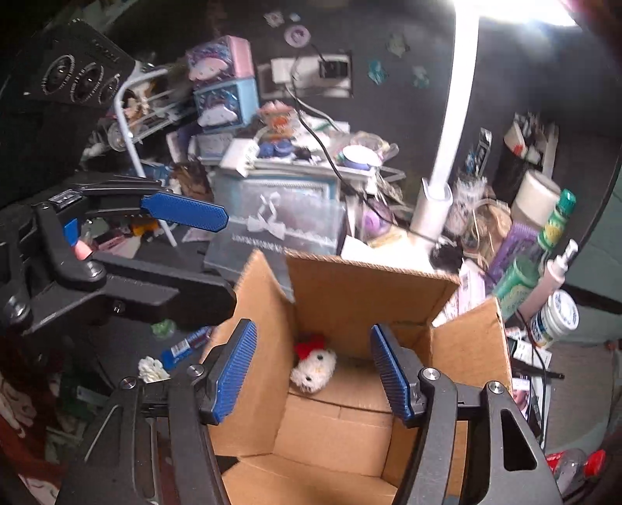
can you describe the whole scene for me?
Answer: an open cardboard box sits on a cluttered dark desk, with a small white plush-looking thing with a red top inside it. black gripper fingers with blue pads reach in from the bottom, and another black arm with a blue pad is on the left. behind the box there's a bright white lamp, small boxes, cables and lots of odds and ends, with bottles and tubs off to the right.
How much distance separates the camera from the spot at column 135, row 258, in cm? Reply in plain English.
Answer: Around 46.1 centimeters.
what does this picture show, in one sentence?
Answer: a view from a robot gripper with blue-padded fingers over an open cardboard box holding a small white and red toy-like item, on a messy desk lit by a white lamp.
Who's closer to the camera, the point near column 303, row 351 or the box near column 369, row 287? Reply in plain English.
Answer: That would be the box.
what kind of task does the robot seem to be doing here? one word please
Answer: packing
